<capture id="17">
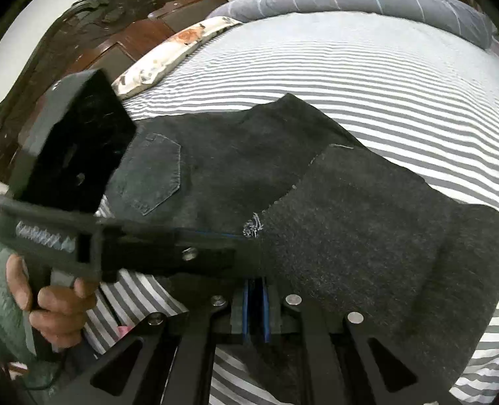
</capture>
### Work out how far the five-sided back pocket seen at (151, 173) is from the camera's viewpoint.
10.0 inches.

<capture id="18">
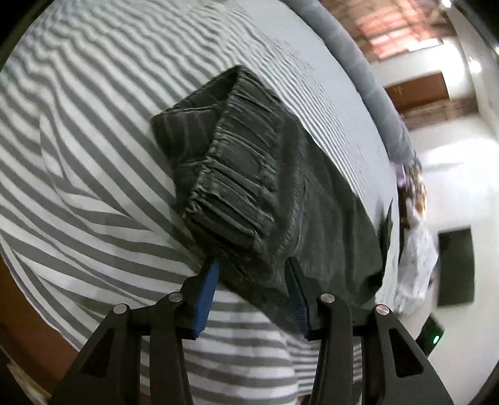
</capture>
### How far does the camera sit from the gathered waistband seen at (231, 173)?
5.2 inches.

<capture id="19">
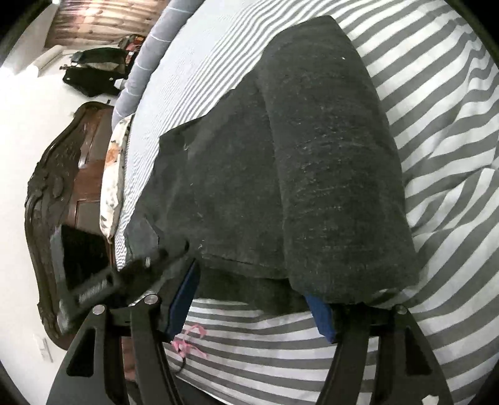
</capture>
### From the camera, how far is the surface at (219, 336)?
6.8 inches.

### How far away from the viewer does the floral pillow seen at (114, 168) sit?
27.8 inches.

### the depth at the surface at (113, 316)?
2.4 inches.

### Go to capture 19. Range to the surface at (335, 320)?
2.4 inches.

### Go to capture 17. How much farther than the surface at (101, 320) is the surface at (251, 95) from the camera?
4.6 inches.

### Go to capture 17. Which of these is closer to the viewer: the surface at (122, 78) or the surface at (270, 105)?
The surface at (270, 105).

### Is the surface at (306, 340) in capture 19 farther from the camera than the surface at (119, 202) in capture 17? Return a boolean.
False

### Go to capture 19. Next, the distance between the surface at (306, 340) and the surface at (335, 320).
2.5 inches.

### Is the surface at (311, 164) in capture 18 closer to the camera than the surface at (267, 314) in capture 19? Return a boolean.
False

